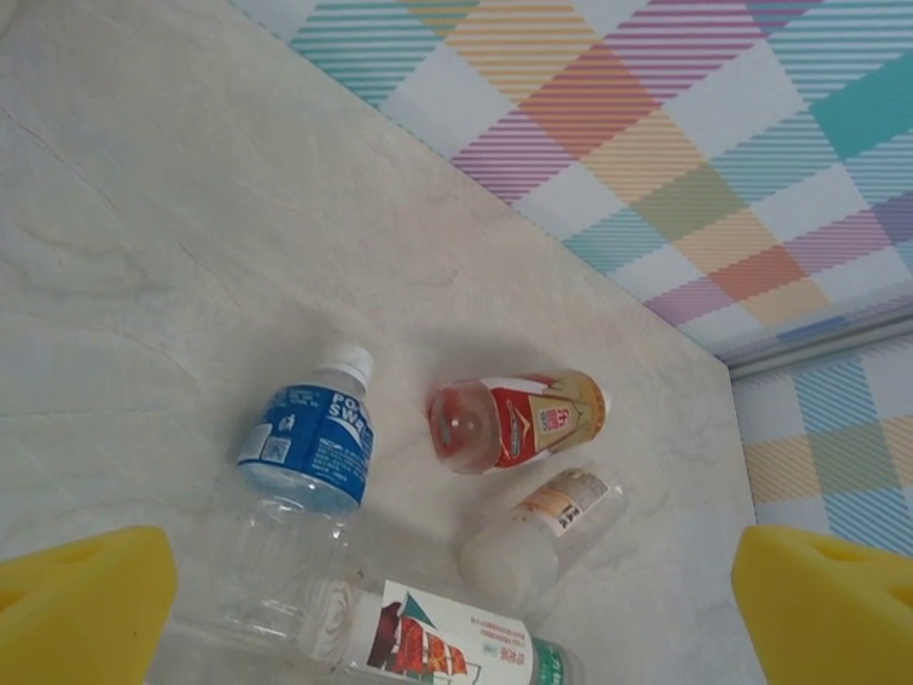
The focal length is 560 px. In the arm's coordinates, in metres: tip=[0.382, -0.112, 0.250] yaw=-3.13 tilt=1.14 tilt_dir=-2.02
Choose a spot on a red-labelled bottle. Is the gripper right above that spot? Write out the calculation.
Red-labelled bottle: pixel (517, 421)
Where the gripper would land: (82, 613)
Gap right in the picture ≈ 0.208 m
Gap up in the picture ≈ 0.120 m
Picture right, in the arm's axes = (cos(yaw), sin(yaw)) = (cos(-3.13), sin(-3.13)) = (-1.000, -0.012)
Picture up, in the arm's axes = (-sin(yaw), cos(yaw)) = (0.012, -1.000)
Move = gap right * picture right + gap up * picture up = 0.208 * (-1.000, -0.012) + 0.120 * (0.012, -1.000) = (-0.207, -0.122) m
New position = tip + move = (0.382, -0.112) + (-0.207, -0.122) = (0.175, -0.234) m
Length of the move = sqrt((-0.207)^2 + (-0.122)^2) = 0.240 m
Lined up (within 0.02 m)? 0.240 >= 0.02, so no
